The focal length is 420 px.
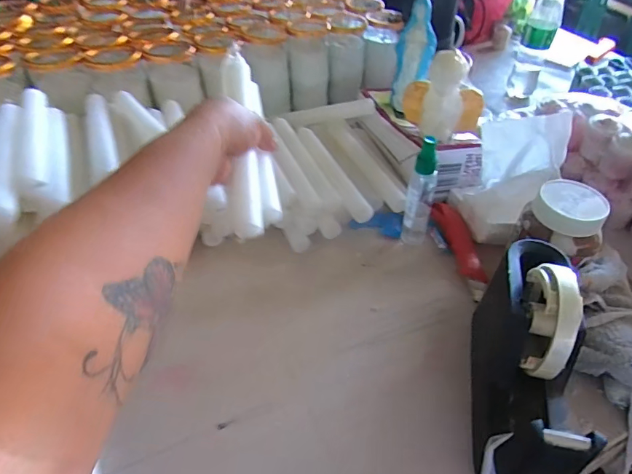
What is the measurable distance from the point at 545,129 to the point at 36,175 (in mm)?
511

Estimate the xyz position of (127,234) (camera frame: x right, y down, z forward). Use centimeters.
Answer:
(-9.9, -0.1, 23.3)

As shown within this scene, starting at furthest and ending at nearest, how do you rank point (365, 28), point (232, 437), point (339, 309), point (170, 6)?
1. point (170, 6)
2. point (365, 28)
3. point (339, 309)
4. point (232, 437)

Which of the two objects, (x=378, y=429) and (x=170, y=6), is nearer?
(x=378, y=429)

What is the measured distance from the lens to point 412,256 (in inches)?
19.27

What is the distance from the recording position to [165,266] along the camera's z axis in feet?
0.816

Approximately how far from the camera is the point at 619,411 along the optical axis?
347 mm

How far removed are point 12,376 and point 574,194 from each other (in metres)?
0.454

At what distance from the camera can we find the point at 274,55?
666 millimetres

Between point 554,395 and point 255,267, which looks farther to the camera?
point 255,267

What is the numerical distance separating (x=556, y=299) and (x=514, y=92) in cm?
64.9

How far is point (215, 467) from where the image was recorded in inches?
13.23

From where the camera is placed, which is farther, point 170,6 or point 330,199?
point 170,6

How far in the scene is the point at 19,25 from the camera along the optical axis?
0.708 m

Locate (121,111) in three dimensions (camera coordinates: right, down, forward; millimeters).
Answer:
(-236, -153, 538)

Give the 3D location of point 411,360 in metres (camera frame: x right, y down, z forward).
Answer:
(0.090, 0.115, 0.387)

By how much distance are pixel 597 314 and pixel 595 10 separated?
219.9cm

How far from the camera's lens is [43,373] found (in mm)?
178

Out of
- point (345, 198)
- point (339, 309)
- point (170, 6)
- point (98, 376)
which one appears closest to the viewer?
point (98, 376)

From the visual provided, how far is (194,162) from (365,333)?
227 millimetres

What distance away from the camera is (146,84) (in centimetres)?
61.1

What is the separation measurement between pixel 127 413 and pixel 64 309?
193 mm

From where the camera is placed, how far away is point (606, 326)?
372 mm
